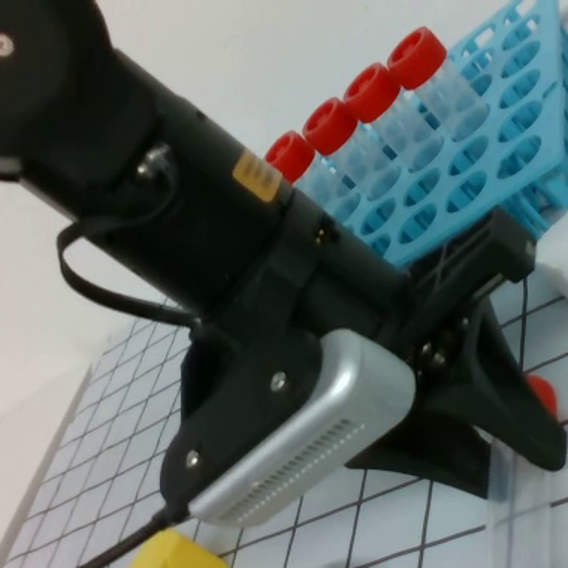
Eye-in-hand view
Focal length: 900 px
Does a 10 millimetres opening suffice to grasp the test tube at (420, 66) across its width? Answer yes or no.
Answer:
no
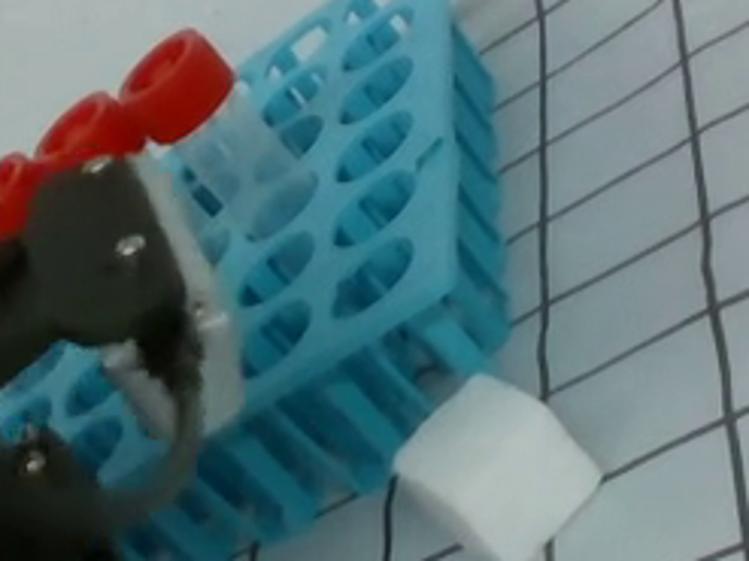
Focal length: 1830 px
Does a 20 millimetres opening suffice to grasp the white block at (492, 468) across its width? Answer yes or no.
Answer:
no
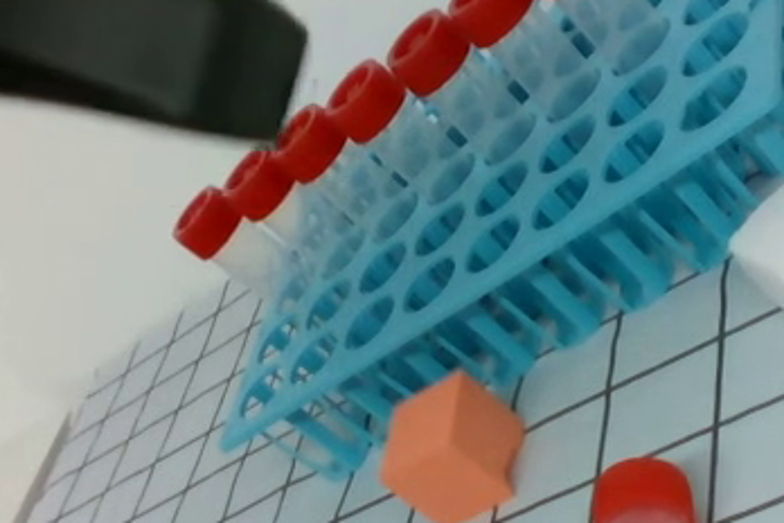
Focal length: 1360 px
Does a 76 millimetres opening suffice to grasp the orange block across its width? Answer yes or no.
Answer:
yes
